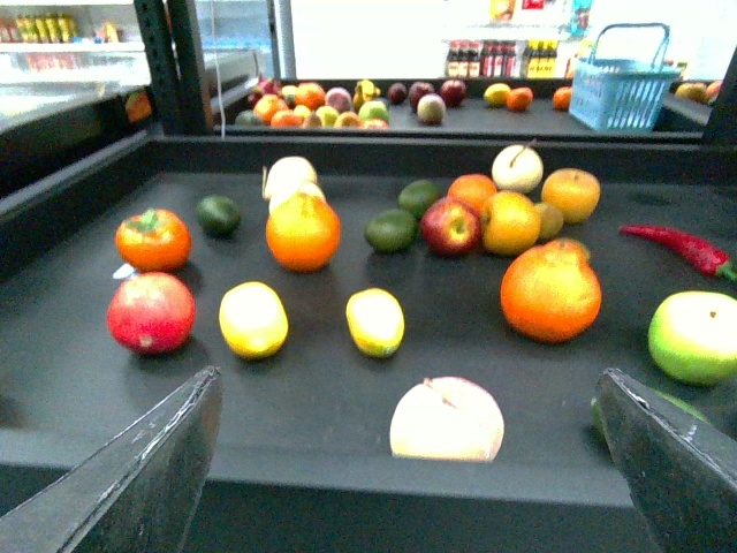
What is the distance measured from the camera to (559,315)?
45.4 centimetres

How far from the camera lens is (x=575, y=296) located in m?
0.45

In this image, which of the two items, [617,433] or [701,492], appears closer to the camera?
[701,492]

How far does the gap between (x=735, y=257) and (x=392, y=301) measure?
0.52 metres

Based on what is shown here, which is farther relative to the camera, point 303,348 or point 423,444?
point 303,348

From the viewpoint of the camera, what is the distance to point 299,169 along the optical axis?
798 millimetres

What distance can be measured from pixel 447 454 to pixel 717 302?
0.31 m

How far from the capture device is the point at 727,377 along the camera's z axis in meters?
0.41

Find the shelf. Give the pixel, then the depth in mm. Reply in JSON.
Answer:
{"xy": [298, 403], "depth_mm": 414}

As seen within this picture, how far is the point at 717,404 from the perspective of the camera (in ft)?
1.31

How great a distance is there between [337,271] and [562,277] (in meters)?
0.29

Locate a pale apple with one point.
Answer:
(447, 421)

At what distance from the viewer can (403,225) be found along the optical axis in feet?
2.16

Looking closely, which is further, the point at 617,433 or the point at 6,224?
the point at 6,224

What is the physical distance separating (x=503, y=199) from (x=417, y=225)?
0.14 metres

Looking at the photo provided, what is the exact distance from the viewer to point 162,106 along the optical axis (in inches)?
40.66

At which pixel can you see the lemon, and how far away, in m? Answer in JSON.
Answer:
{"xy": [375, 323], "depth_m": 0.456}

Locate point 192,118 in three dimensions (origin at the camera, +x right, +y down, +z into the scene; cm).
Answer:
(-40.5, -37.9, 105.2)

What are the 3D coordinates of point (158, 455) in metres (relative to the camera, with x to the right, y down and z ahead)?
(-0.034, 0.028, 0.074)

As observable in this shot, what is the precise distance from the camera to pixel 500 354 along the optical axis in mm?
469
